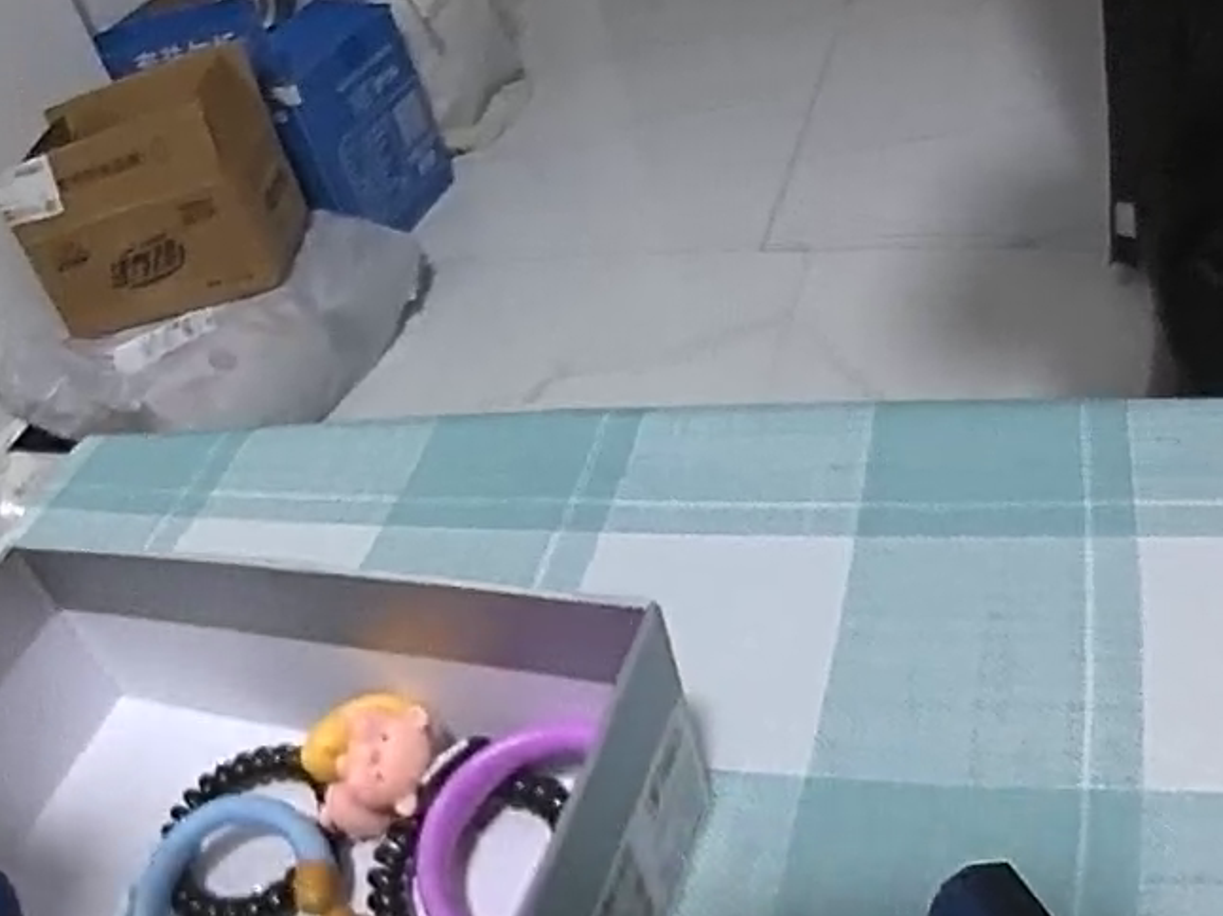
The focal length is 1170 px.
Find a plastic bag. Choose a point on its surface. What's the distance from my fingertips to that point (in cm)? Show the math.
Where the fingertips would meet: at (490, 863), depth ≈ 12.9 cm
Plastic bag: at (286, 354), depth ≈ 113.2 cm
Forward = object depth - fingertip depth = 113.2 - 12.9 = 100.3 cm
Right of the fingertips ≈ -19.2 cm
Down from the fingertips ≈ -22.2 cm
Distance = √(forward² + right² + down²) = √(100.3² + (-19.2)² + (-22.2)²) = 104.5 cm
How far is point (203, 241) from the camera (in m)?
1.128
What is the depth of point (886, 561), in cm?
28.0
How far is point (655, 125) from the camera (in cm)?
148.8
